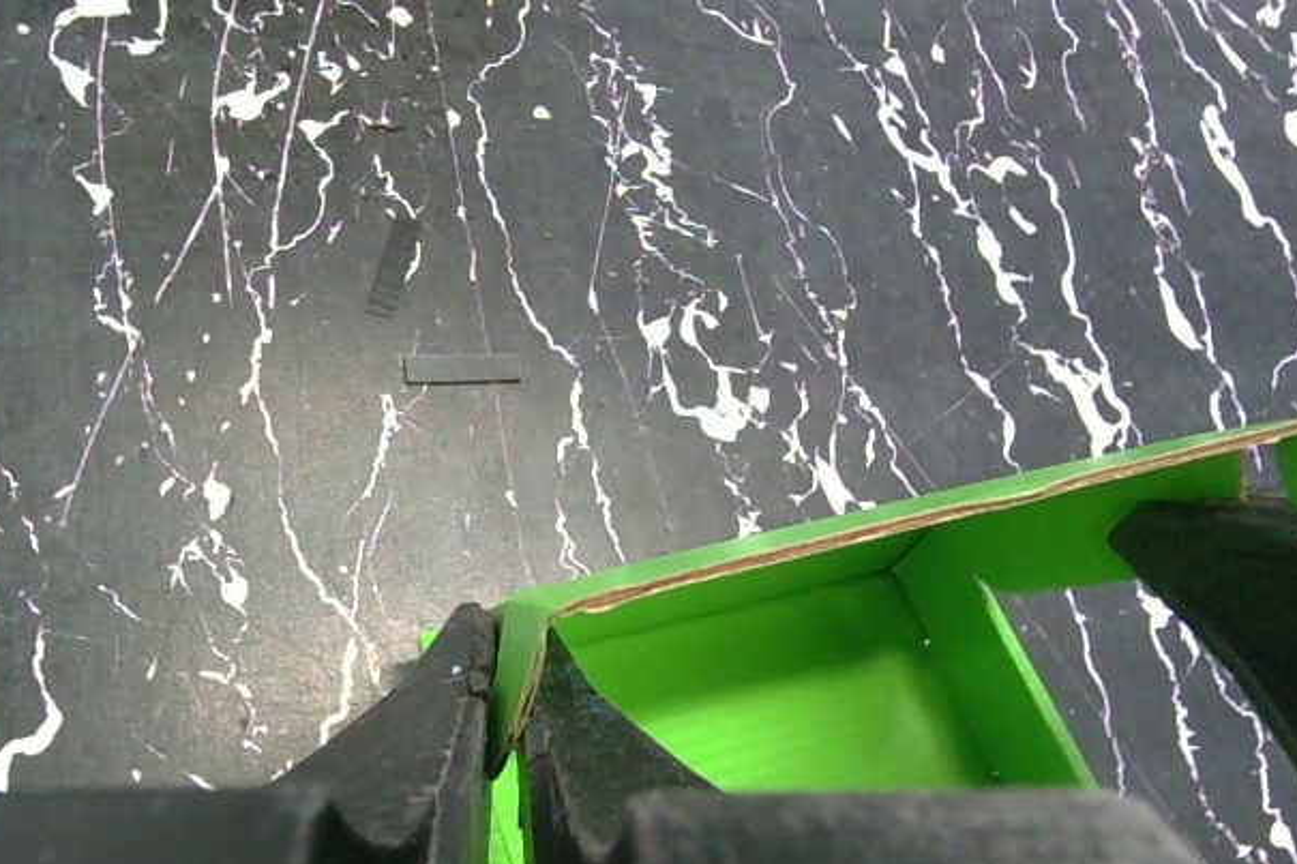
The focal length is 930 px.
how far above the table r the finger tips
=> 6.7cm
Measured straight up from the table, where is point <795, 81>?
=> 0.0cm
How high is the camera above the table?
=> 21.0cm
